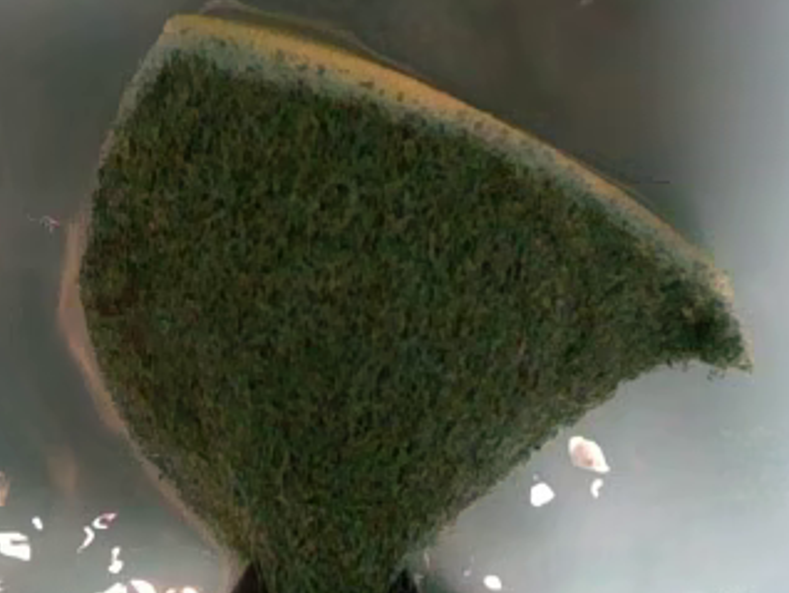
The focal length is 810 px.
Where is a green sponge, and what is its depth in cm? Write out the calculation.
Pixel: (380, 289)
Opposite edges: (126, 92), (494, 482)
Size in pixels = √((494 - 126)² + (482 - 92)²) = 536 px
Actual size ≈ 5.3 cm
Distance = focal length · actual size / size in pixels = 810 · 5.3 / 536 = 8.0 cm
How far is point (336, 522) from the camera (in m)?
0.077
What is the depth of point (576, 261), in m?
0.078
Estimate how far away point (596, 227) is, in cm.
7.8
